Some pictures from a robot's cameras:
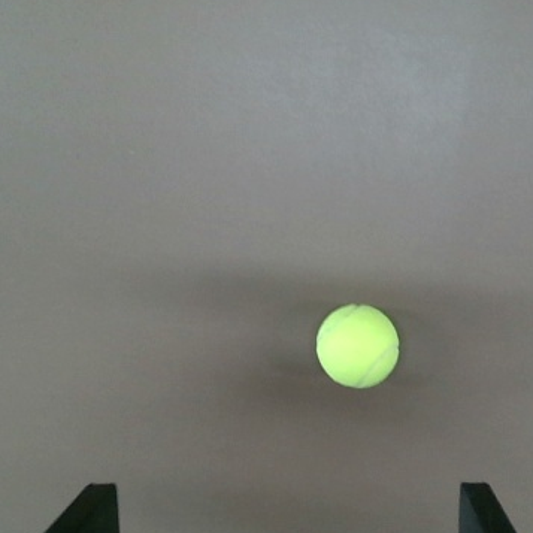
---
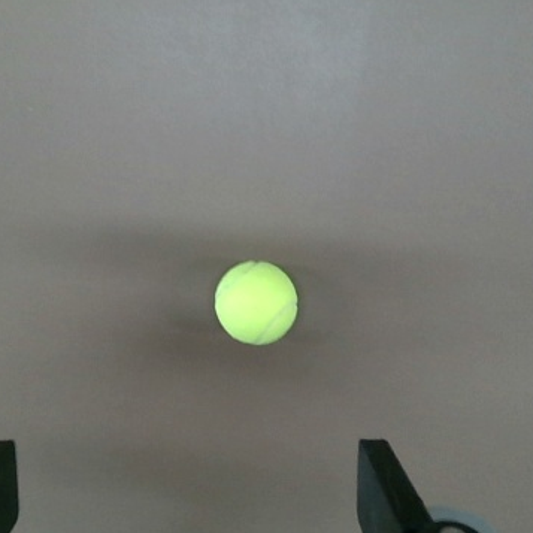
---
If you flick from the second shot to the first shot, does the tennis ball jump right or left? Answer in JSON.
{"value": "right"}
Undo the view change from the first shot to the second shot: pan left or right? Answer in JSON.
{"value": "left"}
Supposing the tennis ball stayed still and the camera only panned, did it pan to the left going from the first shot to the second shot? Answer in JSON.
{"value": "no"}
